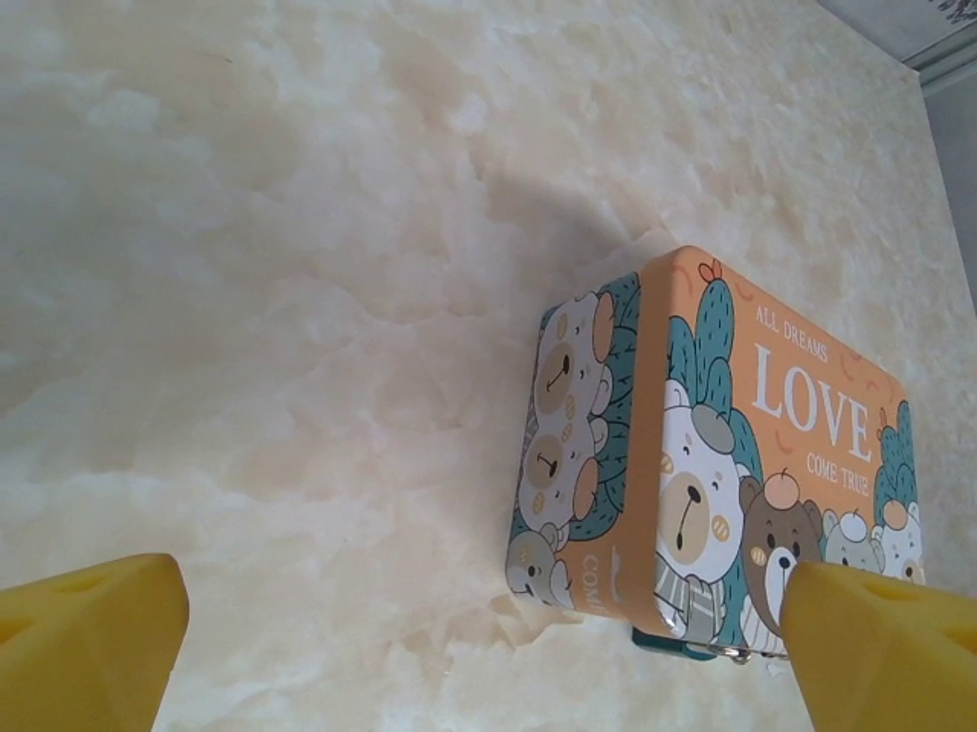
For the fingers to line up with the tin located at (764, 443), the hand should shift 3.9 in to the right.
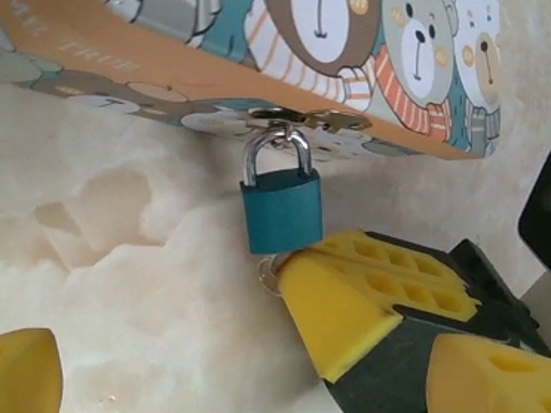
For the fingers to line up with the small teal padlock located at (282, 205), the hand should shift 0.5 in to the right.
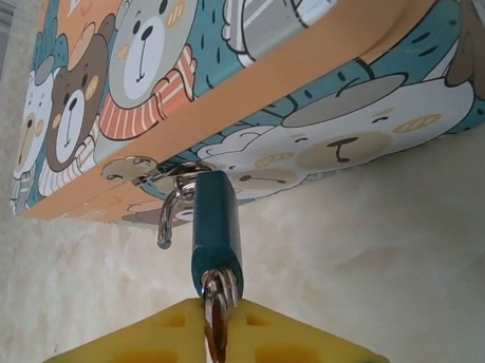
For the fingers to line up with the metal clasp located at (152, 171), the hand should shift 0.7 in to the left.
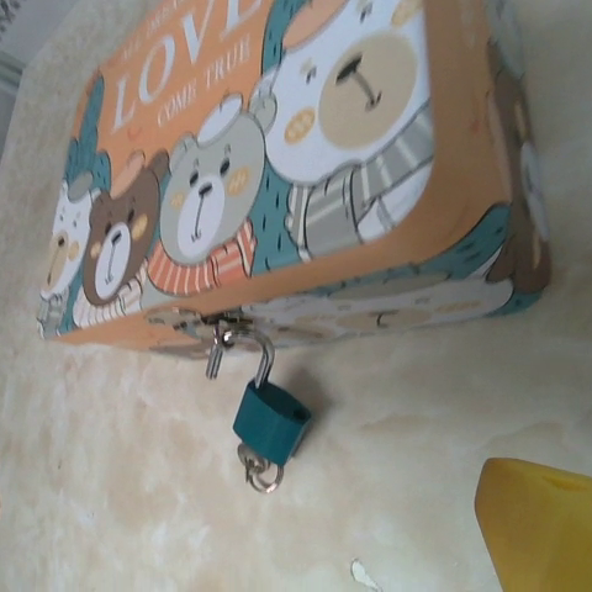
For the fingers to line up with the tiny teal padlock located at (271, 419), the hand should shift 0.5 in to the right.
